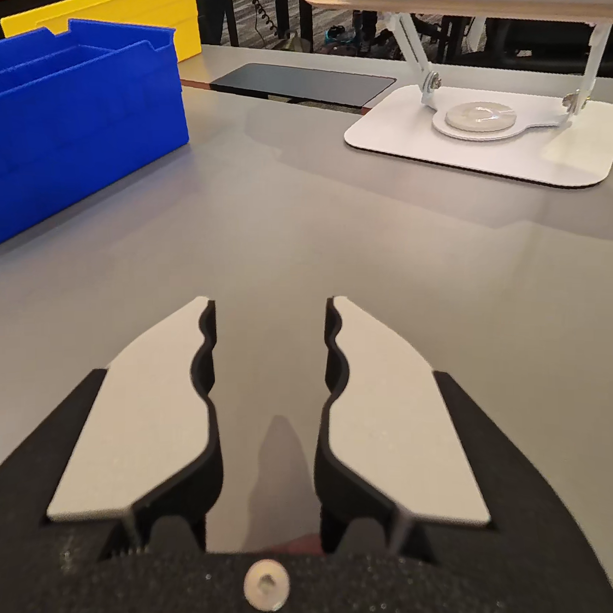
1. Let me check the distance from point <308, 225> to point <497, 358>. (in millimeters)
Somewhere around 168 millimeters.
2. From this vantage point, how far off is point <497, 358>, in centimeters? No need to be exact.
It's roughly 21 centimeters from the lens.
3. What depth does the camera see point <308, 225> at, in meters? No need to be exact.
Approximately 0.31 meters.
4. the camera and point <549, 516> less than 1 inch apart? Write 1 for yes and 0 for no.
0
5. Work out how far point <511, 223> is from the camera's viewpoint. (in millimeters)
Close to 292 millimeters.
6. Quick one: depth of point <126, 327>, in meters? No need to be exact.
Around 0.24 meters.
